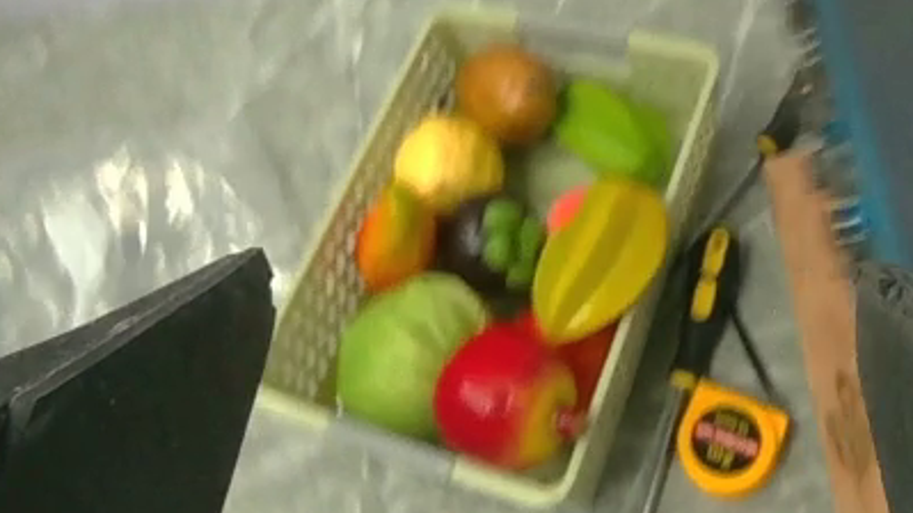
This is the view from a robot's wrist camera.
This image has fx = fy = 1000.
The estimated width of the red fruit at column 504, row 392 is 2.8 inches.
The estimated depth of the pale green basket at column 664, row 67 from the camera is 25.2 inches.
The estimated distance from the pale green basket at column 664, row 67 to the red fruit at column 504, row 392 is 9.6 inches.
